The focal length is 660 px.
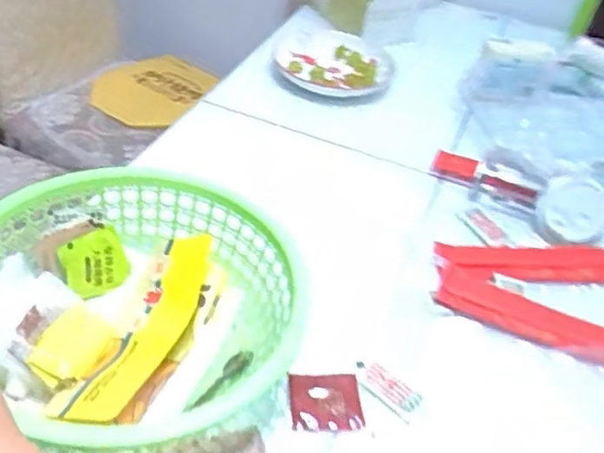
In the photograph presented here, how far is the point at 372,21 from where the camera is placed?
3.994ft

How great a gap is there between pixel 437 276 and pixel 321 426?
245 mm

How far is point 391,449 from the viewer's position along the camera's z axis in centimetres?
60.3

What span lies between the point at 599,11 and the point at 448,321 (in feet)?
2.987

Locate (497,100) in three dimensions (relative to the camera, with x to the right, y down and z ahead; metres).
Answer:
(0.348, -0.225, 1.194)

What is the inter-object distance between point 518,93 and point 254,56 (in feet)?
1.598

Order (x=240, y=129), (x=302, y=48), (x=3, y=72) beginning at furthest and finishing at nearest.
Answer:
(x=3, y=72) → (x=302, y=48) → (x=240, y=129)

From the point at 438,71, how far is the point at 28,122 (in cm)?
88.7

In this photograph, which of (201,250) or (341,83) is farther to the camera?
(341,83)

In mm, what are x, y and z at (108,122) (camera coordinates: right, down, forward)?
(-431, -232, 1446)

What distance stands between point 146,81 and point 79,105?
21.1cm

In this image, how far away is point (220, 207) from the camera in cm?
68.8

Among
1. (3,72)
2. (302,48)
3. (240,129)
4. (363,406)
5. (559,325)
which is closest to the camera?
(363,406)

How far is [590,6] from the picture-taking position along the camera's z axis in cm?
133.0

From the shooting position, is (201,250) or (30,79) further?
(30,79)

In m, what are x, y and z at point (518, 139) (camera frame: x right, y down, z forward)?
(0.300, -0.120, 0.932)

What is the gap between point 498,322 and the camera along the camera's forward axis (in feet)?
2.420

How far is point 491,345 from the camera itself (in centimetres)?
72.9

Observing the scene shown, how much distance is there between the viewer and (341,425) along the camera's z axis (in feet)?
2.001

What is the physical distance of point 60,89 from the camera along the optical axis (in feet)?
4.834

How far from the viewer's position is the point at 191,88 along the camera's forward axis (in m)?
1.620

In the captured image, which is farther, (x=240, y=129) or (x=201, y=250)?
(x=240, y=129)

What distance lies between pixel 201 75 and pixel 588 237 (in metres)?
1.080
